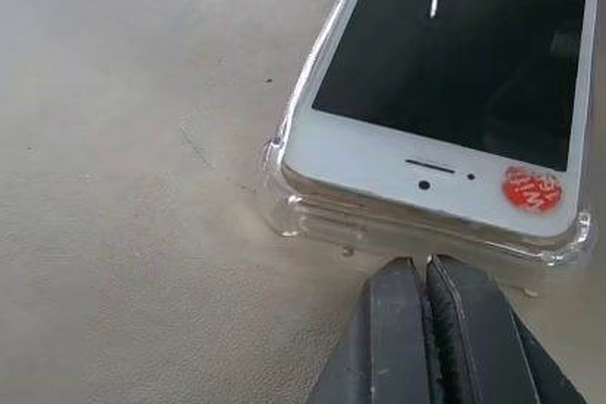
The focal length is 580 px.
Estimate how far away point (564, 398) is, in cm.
6.3
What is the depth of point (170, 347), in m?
0.099
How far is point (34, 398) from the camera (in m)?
0.092
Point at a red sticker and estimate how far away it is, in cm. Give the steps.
Location: (532, 191)
Edges: (502, 184), (562, 200)
Apparent span = √((562 − 502)² + (200 − 184)²) = 62 px
True span ≈ 1.1 cm
Distance = focal length × true span ÷ apparent span = 580 × 1.1 ÷ 62 = 10.3 cm
